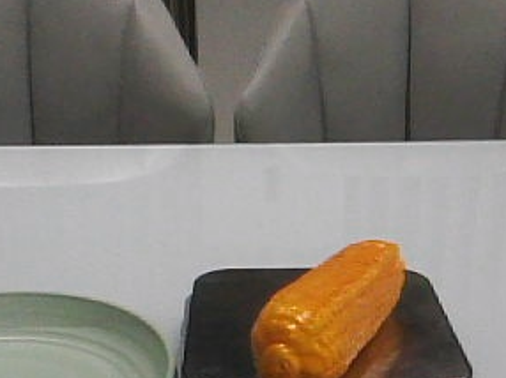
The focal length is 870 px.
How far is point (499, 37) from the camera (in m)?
1.19
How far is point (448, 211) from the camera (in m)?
0.75
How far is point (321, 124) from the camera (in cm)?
119.7
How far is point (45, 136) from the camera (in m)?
1.22
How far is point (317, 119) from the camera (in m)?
1.19
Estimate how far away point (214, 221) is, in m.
0.74
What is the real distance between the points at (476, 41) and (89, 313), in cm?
87.9
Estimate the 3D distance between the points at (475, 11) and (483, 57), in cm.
7.0
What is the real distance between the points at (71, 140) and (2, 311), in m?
0.74
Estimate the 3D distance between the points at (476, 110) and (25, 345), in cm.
85.6
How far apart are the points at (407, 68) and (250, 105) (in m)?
0.25
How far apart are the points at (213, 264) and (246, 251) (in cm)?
3.5
